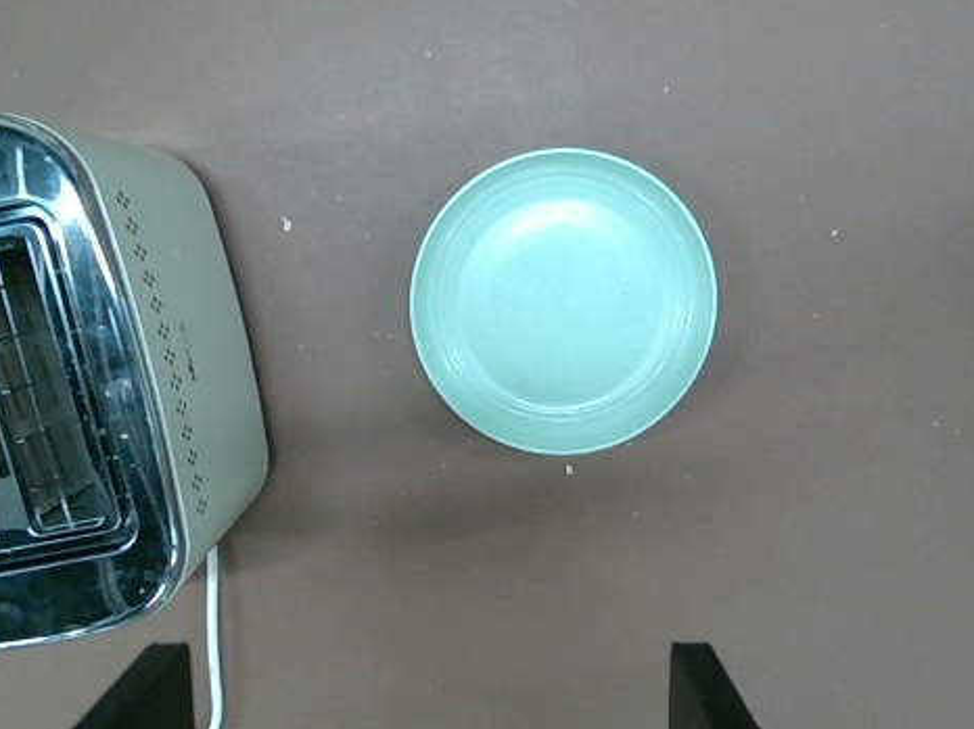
To push the toaster off the nearer of the photo's left and right edges, which side of it do I poke, right or left?
a. right
b. left
Answer:
a
If the gripper moved right, as seen from its wrist camera, would that carry it toward the toaster?
a. yes
b. no
Answer:
b
